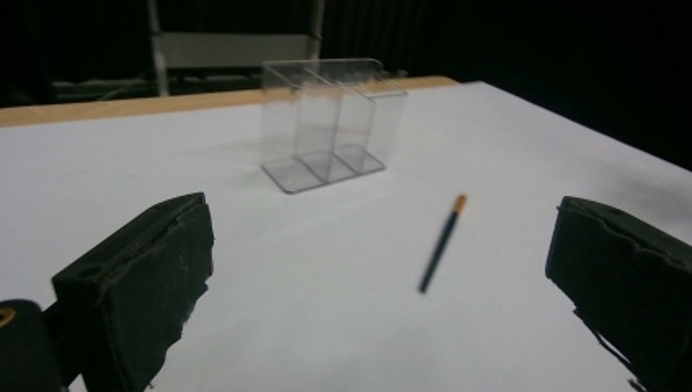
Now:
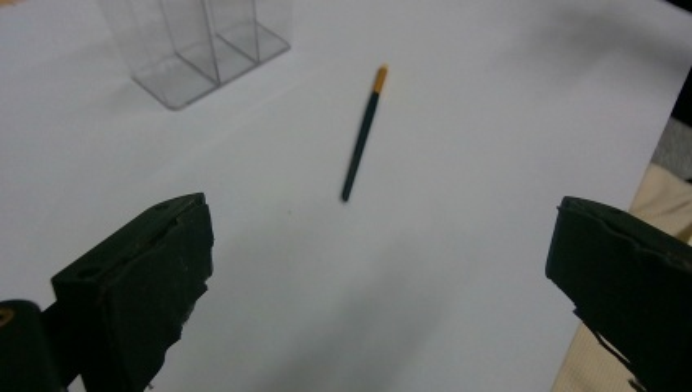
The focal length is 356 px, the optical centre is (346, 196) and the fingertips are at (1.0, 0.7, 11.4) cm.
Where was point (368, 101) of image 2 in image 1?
[448, 218]
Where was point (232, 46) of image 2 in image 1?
[340, 160]
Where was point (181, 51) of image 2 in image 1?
[302, 156]
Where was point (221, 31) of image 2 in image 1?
[335, 149]
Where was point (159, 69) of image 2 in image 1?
[283, 164]
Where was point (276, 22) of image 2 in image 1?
[378, 150]
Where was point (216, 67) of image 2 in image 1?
[328, 170]
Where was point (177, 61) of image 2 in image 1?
[295, 162]
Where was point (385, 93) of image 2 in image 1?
[464, 215]
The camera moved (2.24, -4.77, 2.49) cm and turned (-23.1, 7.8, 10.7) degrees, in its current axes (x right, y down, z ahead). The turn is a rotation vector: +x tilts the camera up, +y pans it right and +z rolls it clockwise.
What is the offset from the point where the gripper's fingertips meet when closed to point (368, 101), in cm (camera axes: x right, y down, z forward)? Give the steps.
Match in image 1: (448, 218)
Lens distortion: small
Corrected for the turn = (448, 218) rotated by (23.1, -7.8, -10.7) degrees = (390, 56)
Parallax in y = 56 - 101 = -45 px
Pixels from centre = 56 - 196 = -140 px
Depth = (focal length * move down - pixels from centre * move ahead) / parallax = (356 * (-4.77) - (-140) * 2.49) / (-45) = (-1698.12 - (-348.6)) / (-45) = -1349.52 / (-45) = 30.0 cm
Right of the camera = (x - centre x) * depth / focal length = (368 - 346) * 30.0 / 356 = 1.9 cm
Down from the camera = (y - centre y) * depth / focal length = (101 - 196) * 30.0 / 356 = -8.0 cm
From the fingertips = (right, down, depth) - fingertips = (1.9, -8.0, 30.0) - (1.0, 0.7, 11.4) = (0.9, -8.7, 18.6) cm
Between the fingers? no
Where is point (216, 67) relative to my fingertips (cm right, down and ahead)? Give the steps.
Match in image 1: (328, 170)
Lens distortion: small
Corrected for the turn = (328, 170) rotated by (23.1, -7.8, -10.7) degrees = (253, 21)
Parallax in y = 21 - 67 = -46 px
Pixels from centre = 21 - 196 = -175 px
Depth = (focal length * move down - pixels from centre * move ahead) / parallax = (356 * (-4.77) - (-175) * 2.49) / (-46) = (-1698.12 - (-435.75)) / (-46) = -1262.37 / (-46) = 27.4 cm
Right of the camera = (x - centre x) * depth / focal length = (216 - 346) * 27.4 / 356 = -10.0 cm
Down from the camera = (y - centre y) * depth / focal length = (67 - 196) * 27.4 / 356 = -9.9 cm
From the fingertips = (right, down, depth) - fingertips = (-10.0, -9.9, 27.4) - (1.0, 0.7, 11.4) = (-11.0, -10.6, 16.0) cm
Between the fingers? no
